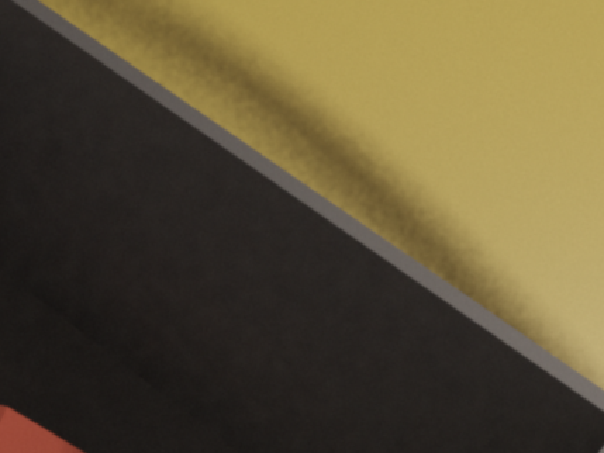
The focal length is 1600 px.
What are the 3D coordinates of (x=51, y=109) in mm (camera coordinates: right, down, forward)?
(-94, -44, 598)

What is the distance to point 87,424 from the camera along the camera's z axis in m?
0.711

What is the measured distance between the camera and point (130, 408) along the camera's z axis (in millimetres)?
717

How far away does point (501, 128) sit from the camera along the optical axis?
822 millimetres

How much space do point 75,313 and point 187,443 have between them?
79mm

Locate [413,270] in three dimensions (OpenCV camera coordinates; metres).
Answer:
(0.035, 0.014, 0.509)

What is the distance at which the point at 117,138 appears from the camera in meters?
0.579

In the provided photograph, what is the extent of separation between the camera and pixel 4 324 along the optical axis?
73.6 centimetres

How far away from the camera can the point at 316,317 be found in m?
0.570

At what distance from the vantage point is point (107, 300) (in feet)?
2.262

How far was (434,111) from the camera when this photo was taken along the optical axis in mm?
825

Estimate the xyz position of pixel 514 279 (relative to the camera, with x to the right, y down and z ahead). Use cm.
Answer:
(10.2, 2.5, 77.2)

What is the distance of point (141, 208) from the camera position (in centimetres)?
60.5
